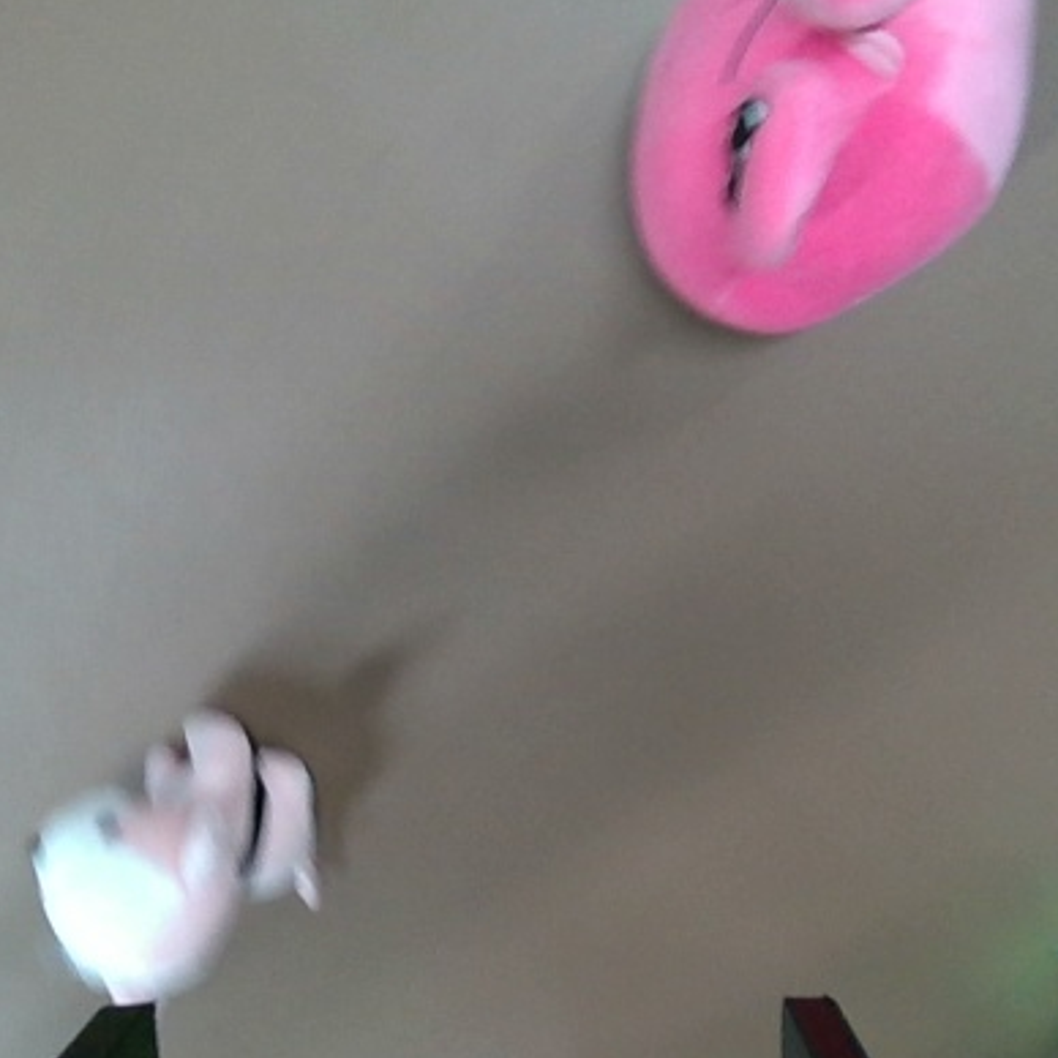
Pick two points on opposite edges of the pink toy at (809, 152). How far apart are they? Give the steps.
True size ≈ 14.8 cm
Edge pixels: (633, 152), (1013, 152)
Size in the image = 1013 - 633 = 380 px
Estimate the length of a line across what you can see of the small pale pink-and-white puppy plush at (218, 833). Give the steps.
True size ≈ 17.5 cm
Edge pixels: (57, 935), (308, 777)
Size in the image = √((308 - 57)² + (935 - 777)²) = 297 px
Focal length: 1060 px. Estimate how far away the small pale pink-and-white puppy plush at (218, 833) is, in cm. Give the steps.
Depth = focal length · true size / size in the image = 1060 · 17.5 / 297 = 62.5 cm
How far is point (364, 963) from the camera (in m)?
0.790
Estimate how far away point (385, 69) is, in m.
0.501
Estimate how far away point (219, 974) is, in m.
0.809
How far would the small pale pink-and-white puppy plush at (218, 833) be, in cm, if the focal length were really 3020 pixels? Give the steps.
Depth = focal length · true size / size in the image = 3020 · 17.5 / 297 = 177.9 cm
